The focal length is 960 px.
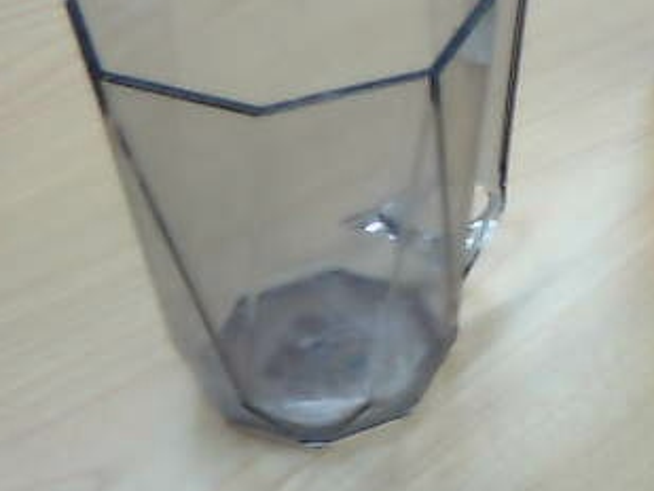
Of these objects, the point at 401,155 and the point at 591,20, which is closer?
the point at 401,155

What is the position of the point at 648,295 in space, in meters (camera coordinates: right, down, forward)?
(0.091, 0.014, 0.263)

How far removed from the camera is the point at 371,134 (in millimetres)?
169

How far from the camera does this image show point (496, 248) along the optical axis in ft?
0.929

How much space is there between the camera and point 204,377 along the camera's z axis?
23.2 cm

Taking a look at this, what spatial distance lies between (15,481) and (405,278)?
106 millimetres

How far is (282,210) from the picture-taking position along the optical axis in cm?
18.0

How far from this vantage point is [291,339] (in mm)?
209

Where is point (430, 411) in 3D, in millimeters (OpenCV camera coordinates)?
(26, 42, 240)

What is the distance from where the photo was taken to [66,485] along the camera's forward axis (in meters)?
0.234

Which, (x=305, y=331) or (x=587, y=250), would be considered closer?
(x=305, y=331)

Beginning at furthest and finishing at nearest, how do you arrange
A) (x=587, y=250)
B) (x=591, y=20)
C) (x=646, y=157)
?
1. (x=591, y=20)
2. (x=646, y=157)
3. (x=587, y=250)

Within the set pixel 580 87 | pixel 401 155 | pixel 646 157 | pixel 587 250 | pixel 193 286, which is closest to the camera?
pixel 401 155

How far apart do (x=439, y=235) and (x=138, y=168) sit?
0.060m

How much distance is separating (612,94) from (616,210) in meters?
0.067

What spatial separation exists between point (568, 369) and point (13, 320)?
0.493ft

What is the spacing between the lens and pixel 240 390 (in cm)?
22.4

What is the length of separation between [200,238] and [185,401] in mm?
73

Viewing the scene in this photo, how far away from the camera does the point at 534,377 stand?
0.801 ft

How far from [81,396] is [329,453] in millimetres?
66

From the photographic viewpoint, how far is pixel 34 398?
0.255 meters

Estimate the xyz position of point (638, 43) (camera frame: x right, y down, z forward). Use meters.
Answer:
(0.122, -0.080, 0.366)
